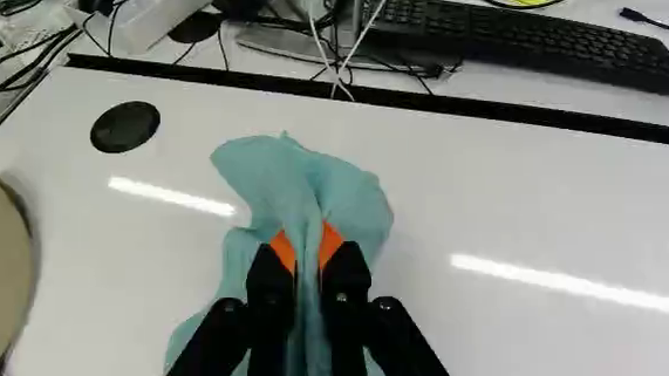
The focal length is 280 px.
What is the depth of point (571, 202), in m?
0.29
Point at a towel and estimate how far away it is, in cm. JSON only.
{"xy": [292, 186], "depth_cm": 16.2}
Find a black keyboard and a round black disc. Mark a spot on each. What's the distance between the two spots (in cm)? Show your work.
Black keyboard: pixel (534, 41), depth ~ 37.0 cm
Round black disc: pixel (125, 125), depth ~ 36.9 cm
Difference across the image ~ 55.9 cm
Depth difference = 37.0 - 36.9 = 0.1 cm
Straight-line distance = sqrt(difference across the image**2 + depth difference**2) = sqrt(55.9**2 + 0.1**2) = 55.9 cm
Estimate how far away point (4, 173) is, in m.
0.34
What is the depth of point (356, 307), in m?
0.12
